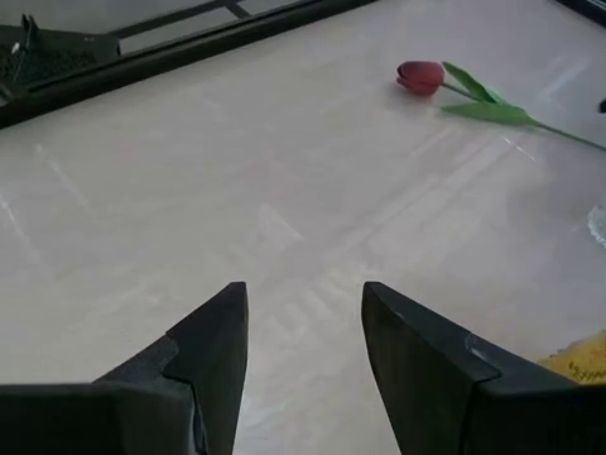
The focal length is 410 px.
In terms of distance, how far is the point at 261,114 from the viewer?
388mm

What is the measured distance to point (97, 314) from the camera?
246 millimetres

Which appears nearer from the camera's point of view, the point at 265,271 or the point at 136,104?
the point at 265,271

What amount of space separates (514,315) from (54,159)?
37.5cm

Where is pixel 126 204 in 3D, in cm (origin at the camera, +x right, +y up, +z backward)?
(-13.3, 1.8, -29.7)

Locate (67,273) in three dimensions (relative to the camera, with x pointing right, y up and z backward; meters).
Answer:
(-0.156, -0.030, -0.256)

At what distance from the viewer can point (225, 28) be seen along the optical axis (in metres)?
0.428

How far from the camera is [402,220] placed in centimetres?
35.2

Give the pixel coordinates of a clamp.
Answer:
[11,57]

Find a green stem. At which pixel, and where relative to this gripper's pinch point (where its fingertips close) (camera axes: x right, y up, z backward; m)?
(553, 127), offset (0.279, 0.133, -0.371)

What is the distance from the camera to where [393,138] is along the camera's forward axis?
0.411 meters

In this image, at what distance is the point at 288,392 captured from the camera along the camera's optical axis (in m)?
0.249

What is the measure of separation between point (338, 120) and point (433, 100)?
0.126 m

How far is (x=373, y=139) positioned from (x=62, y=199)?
27.8cm

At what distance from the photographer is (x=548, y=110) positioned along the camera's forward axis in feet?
1.641

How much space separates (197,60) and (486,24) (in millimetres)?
423

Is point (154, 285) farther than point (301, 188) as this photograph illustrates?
No

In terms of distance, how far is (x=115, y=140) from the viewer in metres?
0.329

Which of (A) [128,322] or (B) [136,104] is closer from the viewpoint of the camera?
(A) [128,322]
